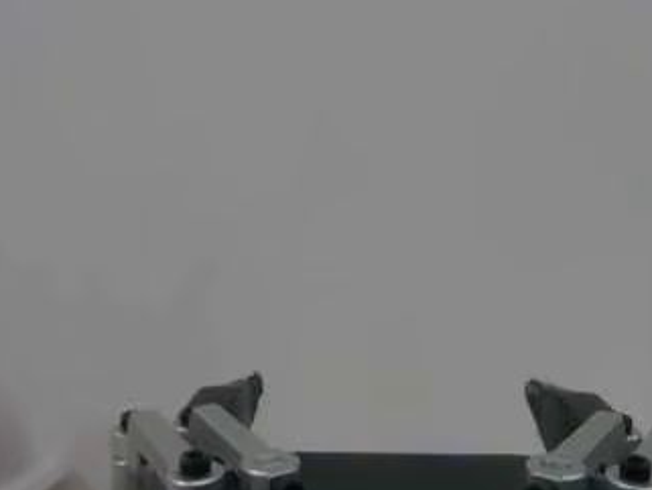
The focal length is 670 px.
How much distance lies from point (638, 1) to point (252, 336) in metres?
0.48

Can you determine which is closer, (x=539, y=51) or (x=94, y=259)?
(x=539, y=51)

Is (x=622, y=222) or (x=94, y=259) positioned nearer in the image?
(x=622, y=222)

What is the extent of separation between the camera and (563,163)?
0.61 m

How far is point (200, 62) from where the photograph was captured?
648 millimetres

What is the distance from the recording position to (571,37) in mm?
601

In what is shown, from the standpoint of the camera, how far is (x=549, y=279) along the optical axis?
619 mm

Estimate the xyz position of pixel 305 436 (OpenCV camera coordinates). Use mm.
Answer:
(-19, 186, 660)

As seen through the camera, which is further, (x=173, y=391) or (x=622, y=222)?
(x=173, y=391)

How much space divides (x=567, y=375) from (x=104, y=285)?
18.01 inches

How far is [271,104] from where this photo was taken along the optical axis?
642mm

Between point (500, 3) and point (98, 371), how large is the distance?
52.6 cm

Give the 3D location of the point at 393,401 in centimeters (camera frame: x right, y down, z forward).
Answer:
(6.6, 15.1, 64.7)

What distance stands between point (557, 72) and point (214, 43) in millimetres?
325

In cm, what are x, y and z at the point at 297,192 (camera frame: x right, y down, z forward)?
(-2.6, -5.1, 64.4)

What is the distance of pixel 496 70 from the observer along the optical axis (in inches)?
24.09

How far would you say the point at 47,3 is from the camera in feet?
2.18

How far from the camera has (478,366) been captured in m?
0.63

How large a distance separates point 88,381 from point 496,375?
0.40 metres

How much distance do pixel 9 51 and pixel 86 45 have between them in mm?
79

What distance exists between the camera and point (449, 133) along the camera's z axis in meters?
0.62
